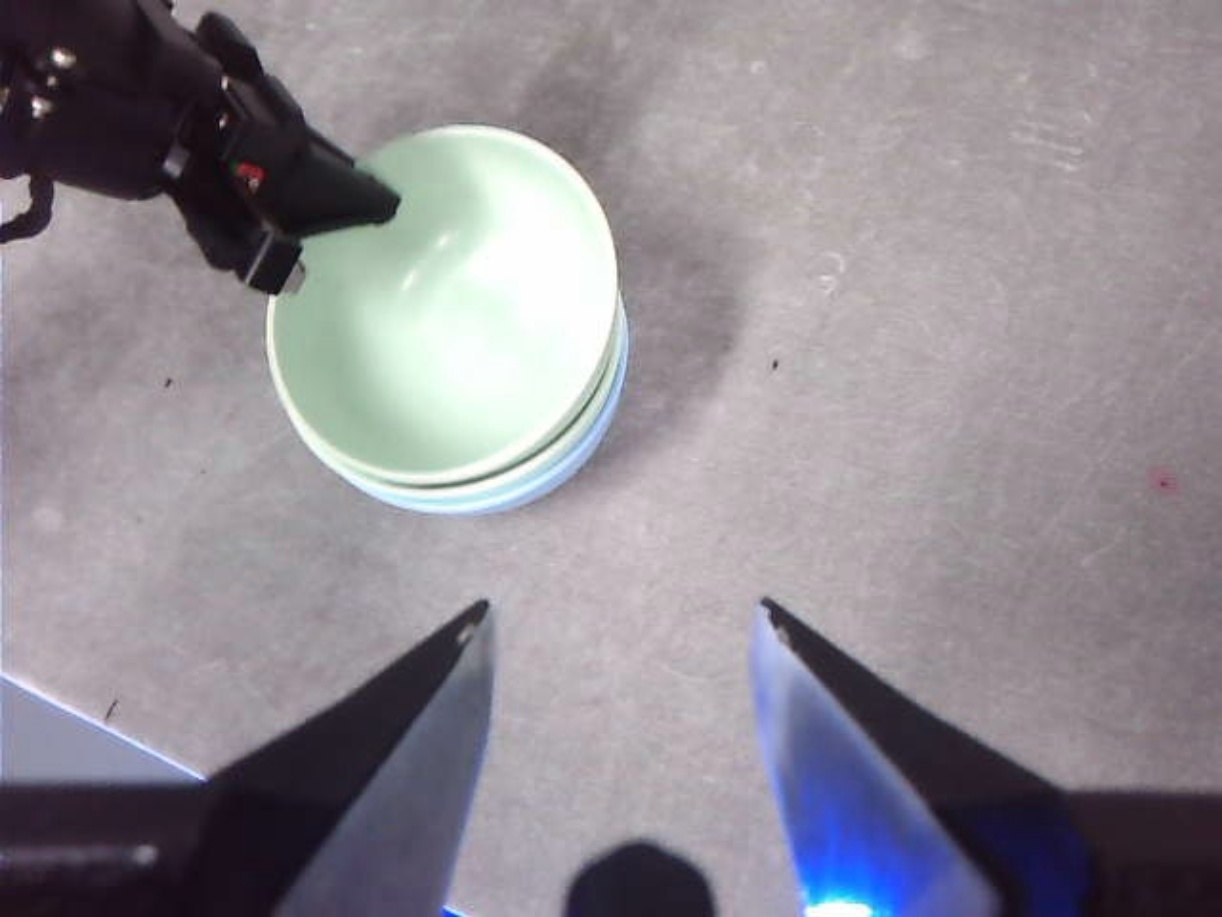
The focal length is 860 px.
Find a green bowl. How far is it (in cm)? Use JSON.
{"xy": [440, 344], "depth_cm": 36.9}
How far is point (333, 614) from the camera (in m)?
0.376
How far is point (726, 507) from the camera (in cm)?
36.5
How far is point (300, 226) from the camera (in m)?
0.308
